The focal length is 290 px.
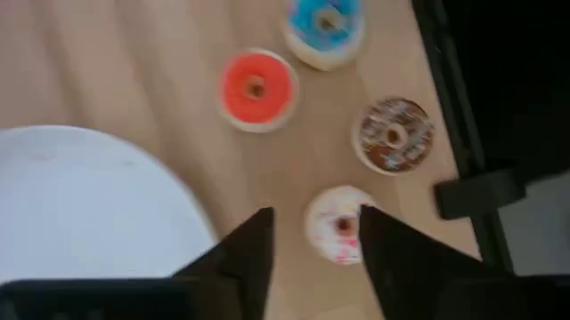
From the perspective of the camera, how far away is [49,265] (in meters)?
0.18

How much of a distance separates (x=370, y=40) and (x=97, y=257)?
225 mm

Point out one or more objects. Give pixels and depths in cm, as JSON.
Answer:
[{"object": "whitish-pink donut", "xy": [339, 226], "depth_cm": 18.4}]

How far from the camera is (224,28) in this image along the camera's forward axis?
18.6cm

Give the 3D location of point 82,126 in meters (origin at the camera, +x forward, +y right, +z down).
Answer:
(0.187, -0.134, -0.024)

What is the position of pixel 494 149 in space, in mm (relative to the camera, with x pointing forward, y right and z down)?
(198, 144, -9)

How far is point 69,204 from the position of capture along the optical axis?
0.18 m

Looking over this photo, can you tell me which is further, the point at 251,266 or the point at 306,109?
the point at 306,109

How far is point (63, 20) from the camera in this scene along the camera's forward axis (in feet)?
0.60

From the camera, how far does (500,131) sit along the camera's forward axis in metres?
0.20

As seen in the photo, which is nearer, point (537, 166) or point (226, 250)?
point (226, 250)

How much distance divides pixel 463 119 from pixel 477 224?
74 mm

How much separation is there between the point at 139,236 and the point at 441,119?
0.21 metres

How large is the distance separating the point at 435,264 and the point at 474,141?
171 mm

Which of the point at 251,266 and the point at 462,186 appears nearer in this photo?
the point at 251,266

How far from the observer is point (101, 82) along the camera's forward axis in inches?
7.30

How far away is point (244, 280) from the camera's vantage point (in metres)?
0.06

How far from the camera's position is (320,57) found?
0.17 metres
